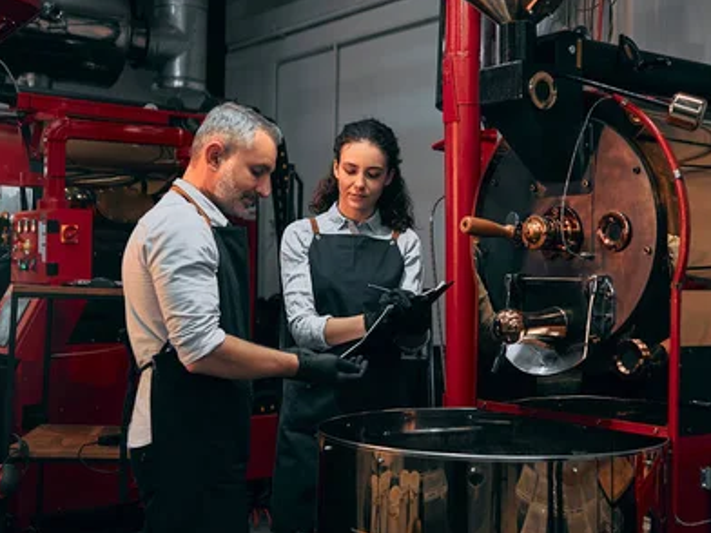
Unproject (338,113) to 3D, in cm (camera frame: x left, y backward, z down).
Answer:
(11, -624, -99)

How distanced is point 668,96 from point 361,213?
35.1 inches

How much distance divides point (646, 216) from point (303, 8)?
508cm

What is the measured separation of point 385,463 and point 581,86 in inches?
33.6

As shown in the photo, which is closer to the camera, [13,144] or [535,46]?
[535,46]

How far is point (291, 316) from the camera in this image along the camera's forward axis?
2554 millimetres

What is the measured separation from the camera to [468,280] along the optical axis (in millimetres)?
2852

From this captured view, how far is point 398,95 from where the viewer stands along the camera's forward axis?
18.5ft

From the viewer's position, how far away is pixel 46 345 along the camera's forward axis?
407cm

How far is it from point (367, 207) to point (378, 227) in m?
0.07

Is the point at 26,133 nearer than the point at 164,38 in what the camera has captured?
Yes

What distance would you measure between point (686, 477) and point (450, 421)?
1.58ft

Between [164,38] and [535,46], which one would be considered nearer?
[535,46]

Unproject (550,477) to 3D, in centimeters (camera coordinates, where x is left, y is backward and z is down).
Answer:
(-31, -152, 33)

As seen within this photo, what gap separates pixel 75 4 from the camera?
19.4 feet

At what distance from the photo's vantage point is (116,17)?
5.99 metres

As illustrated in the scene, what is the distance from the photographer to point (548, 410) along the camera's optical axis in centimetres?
207

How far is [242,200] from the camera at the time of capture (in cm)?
210

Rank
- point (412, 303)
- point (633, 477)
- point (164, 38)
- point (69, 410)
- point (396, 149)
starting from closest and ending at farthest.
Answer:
1. point (633, 477)
2. point (412, 303)
3. point (396, 149)
4. point (69, 410)
5. point (164, 38)

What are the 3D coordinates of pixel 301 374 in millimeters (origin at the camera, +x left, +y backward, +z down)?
(113, -2049, 228)

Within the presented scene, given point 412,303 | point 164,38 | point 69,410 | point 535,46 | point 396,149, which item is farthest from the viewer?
point 164,38

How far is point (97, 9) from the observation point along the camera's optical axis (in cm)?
593

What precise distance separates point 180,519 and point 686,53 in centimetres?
294
